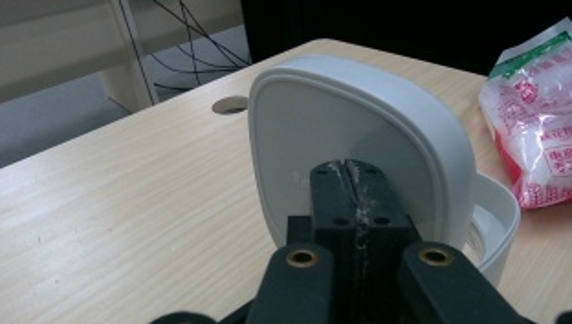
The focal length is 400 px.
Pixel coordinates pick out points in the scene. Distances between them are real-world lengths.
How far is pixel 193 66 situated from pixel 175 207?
1.582 m

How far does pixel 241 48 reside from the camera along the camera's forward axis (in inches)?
73.36

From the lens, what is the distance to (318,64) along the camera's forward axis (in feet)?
0.419

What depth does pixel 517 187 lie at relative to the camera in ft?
0.938

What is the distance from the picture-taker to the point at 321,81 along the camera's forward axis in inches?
4.67

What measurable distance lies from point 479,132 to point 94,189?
0.379 metres

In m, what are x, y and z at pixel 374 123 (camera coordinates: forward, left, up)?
(0.107, -0.024, 0.010)

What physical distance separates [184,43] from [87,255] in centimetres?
151.6

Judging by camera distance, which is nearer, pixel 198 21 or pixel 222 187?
pixel 222 187

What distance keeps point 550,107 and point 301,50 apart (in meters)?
0.404

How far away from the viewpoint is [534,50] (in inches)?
15.17

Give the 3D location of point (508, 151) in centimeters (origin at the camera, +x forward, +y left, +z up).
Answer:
(31.4, -18.3, 0.9)

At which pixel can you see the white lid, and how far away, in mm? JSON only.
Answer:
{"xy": [354, 138], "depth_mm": 121}

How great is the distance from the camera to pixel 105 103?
2275 millimetres

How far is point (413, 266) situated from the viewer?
0.071 meters

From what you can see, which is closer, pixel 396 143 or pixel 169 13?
pixel 396 143

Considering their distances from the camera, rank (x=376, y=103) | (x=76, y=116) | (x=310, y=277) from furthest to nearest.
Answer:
1. (x=76, y=116)
2. (x=376, y=103)
3. (x=310, y=277)

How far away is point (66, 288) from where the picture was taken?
0.287 metres
